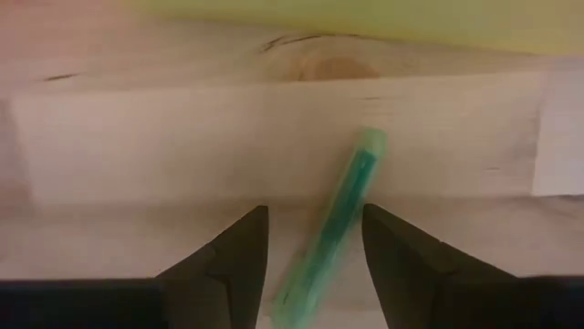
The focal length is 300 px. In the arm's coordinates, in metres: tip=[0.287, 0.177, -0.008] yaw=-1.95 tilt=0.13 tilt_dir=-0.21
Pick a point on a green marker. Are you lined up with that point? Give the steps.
Green marker: pixel (337, 215)
Going straight down, the gripper lands at: (317, 211)
Offset right in the picture ≈ 0.007 m
Offset up in the picture ≈ -0.001 m
Picture right, in the arm's axes = (cos(yaw), sin(yaw)) = (cos(-1.95), sin(-1.95)) = (-0.370, -0.929)
Picture up, in the arm's axes = (-sin(yaw), cos(yaw)) = (0.929, -0.370)
Move = offset right · picture right + offset up · picture up = 0.007 · (-0.370, -0.929) + (-0.001) · (0.929, -0.370) = (-0.004, -0.006) m
Target = tip + move = (0.287, 0.177) + (-0.004, -0.006) = (0.283, 0.171) m
Length of the move = √((-0.004)² + (-0.006)²) = 0.007 m
Lined up (within 0.02 m)? 0.007 < 0.02, so yes
